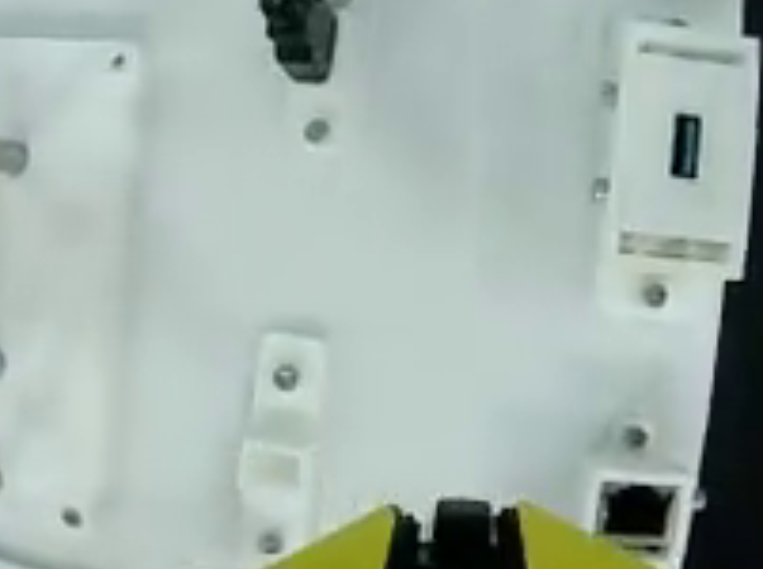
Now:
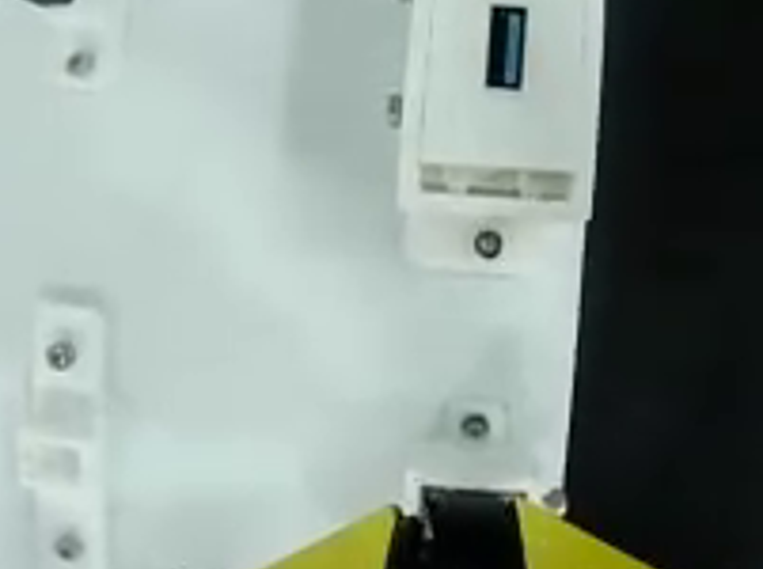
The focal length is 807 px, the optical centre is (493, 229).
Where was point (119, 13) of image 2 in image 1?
[356, 91]
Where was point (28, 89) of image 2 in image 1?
[264, 148]
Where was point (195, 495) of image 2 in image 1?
[397, 496]
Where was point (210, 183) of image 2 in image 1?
[430, 239]
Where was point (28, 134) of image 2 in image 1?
[261, 188]
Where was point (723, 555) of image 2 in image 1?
out of view
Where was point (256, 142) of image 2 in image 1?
[470, 208]
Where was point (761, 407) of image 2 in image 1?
out of view
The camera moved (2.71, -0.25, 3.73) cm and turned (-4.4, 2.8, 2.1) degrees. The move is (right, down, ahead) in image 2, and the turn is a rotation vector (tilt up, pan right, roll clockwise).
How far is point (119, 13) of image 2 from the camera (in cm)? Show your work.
Same point in image 1: (356, 91)
Lens distortion: too large to triangulate
Depth by eye ≈ 13.4 cm
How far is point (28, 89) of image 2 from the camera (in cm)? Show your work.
Same point in image 1: (264, 148)
Lens distortion: too large to triangulate
Depth by eye ≈ 13.4 cm
